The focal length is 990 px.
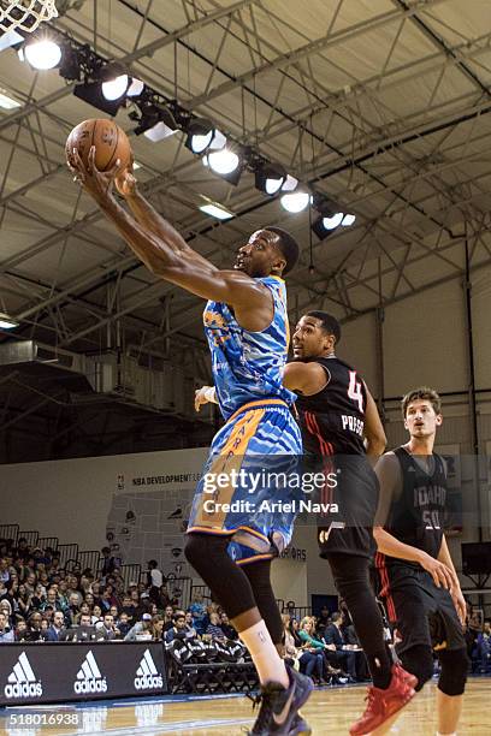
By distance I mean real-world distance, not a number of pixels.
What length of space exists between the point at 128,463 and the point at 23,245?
20.5ft

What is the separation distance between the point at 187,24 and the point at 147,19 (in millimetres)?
698

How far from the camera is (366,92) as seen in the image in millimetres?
16859

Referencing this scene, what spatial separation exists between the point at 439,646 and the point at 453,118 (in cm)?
1701

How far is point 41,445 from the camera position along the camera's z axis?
94.2 ft

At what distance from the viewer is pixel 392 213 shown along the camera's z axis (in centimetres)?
2250

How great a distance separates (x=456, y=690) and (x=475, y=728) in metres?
2.05

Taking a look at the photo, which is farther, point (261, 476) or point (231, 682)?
point (231, 682)

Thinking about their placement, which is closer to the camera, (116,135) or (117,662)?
(116,135)

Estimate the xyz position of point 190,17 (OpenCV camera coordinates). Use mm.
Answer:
(-826, -5290, 14969)

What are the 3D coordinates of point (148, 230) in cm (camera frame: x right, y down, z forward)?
(-34, -48, 347)

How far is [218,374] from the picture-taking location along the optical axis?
12.6 feet

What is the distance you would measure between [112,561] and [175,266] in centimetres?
1932

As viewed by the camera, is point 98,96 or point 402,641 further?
point 98,96

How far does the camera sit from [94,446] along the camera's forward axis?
28359mm

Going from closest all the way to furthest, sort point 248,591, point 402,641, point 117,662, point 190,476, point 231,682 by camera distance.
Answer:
point 248,591, point 402,641, point 117,662, point 231,682, point 190,476

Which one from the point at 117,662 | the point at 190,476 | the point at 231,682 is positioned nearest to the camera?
the point at 117,662

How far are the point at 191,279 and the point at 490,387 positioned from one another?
897 inches

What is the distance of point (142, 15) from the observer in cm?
1475

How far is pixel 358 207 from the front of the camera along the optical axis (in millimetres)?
22984

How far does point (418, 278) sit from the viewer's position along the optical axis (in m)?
26.5

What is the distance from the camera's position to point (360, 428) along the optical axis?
450cm

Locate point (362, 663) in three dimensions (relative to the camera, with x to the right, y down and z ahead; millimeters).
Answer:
(2185, 5502, 18484)
